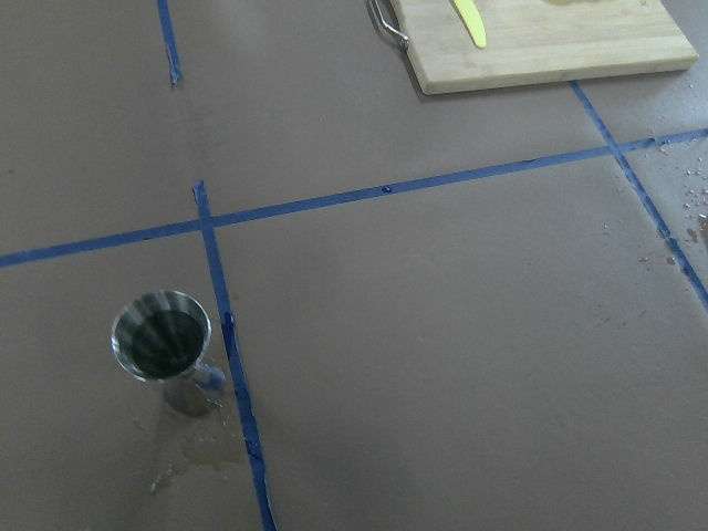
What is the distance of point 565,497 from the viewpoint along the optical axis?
0.365 m

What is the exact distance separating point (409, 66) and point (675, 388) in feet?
1.252

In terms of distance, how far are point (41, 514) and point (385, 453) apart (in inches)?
8.82

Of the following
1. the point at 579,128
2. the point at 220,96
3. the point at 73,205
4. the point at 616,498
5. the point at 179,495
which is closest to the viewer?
the point at 179,495

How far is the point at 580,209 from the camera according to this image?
476 mm

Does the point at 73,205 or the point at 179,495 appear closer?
the point at 179,495

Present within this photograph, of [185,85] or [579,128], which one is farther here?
[579,128]

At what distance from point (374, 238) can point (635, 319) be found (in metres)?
0.231

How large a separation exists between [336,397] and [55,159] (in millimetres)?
306

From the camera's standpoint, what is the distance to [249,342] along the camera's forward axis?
38.4cm

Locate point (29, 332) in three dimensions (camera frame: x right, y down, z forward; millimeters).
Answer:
(-233, 46, 367)

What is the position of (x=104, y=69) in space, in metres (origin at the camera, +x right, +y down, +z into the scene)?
(-0.233, -0.186, 0.477)

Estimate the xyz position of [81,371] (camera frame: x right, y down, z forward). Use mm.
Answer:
(-192, 72, 360)

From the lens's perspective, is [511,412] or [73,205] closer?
[511,412]

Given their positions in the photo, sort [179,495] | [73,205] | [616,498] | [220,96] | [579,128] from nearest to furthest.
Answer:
[179,495]
[616,498]
[73,205]
[220,96]
[579,128]

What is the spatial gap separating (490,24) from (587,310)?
318 mm

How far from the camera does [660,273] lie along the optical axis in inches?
17.98

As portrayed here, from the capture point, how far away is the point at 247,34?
1.702 feet

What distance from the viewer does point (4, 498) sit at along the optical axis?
1.058 feet

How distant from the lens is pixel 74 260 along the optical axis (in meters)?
0.395

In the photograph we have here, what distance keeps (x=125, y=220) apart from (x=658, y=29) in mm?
601

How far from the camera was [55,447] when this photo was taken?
1.109 feet

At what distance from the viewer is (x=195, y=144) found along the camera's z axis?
0.454 meters
